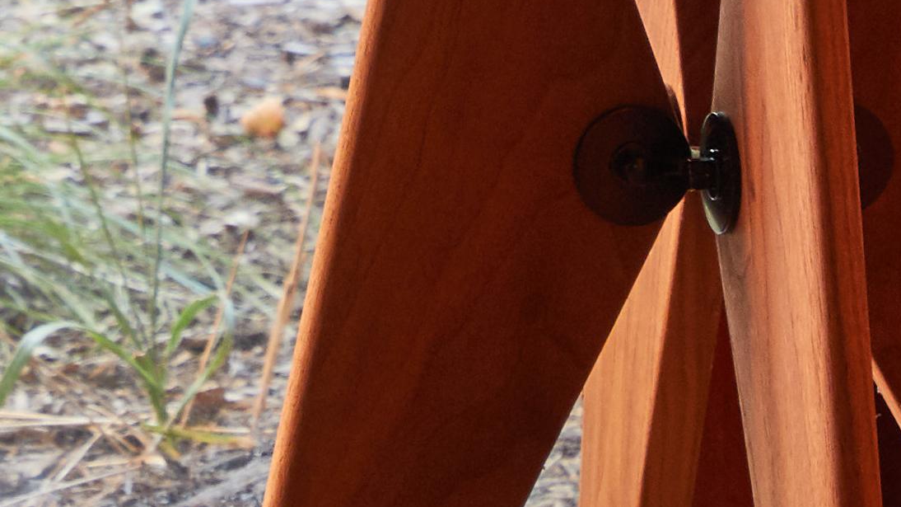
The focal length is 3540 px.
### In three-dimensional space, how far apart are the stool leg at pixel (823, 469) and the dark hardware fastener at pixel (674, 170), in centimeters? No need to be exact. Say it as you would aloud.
Thirteen centimetres

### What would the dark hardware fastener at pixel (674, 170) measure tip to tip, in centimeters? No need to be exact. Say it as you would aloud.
Eleven centimetres

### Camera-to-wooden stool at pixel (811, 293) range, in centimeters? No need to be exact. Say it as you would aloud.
One hundred thirteen centimetres

